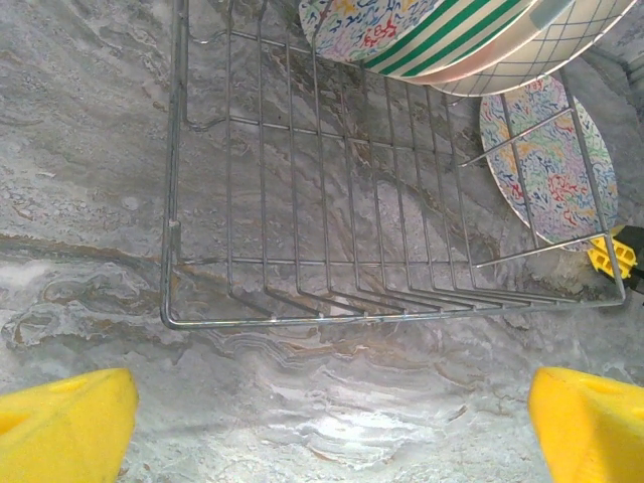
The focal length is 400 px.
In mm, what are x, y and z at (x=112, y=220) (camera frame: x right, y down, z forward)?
(-148, -15, 271)

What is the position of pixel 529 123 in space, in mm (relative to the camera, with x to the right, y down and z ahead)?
(263, -154, 507)

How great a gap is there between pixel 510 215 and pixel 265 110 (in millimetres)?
298

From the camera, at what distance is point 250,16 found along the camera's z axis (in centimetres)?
36.4

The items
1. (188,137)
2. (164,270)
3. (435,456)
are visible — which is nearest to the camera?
(164,270)

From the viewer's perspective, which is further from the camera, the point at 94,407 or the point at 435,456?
the point at 435,456

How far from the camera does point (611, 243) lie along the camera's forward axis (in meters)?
0.31

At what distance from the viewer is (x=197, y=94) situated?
0.32 meters

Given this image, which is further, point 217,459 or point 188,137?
point 188,137

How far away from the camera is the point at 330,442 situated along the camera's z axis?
0.30 m

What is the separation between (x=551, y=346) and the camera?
0.43 meters

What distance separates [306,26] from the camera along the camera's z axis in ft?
1.21

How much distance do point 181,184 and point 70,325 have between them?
12.0 centimetres

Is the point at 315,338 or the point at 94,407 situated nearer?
the point at 94,407

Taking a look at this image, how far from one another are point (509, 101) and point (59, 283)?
0.52 m

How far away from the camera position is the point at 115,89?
29.4cm

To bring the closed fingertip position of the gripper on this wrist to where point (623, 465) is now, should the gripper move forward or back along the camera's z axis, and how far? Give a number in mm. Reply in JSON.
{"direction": "back", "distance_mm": 28}

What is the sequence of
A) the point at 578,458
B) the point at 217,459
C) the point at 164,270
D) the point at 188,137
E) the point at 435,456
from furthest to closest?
the point at 435,456 → the point at 188,137 → the point at 217,459 → the point at 164,270 → the point at 578,458

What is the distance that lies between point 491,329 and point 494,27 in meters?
0.27

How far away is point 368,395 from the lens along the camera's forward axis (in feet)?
1.05

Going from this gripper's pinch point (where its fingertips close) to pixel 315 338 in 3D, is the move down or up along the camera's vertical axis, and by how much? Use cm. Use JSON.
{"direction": "down", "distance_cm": 4.1}

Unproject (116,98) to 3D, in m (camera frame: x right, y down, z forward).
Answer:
(-0.157, -0.108, 0.292)

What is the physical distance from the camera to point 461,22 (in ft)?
0.98

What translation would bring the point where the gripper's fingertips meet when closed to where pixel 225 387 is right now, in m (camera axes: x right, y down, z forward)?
(-0.072, 0.067, 0.183)

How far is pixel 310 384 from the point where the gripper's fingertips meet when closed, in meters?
0.22

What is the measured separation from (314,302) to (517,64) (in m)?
0.27

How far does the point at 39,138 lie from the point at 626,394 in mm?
330
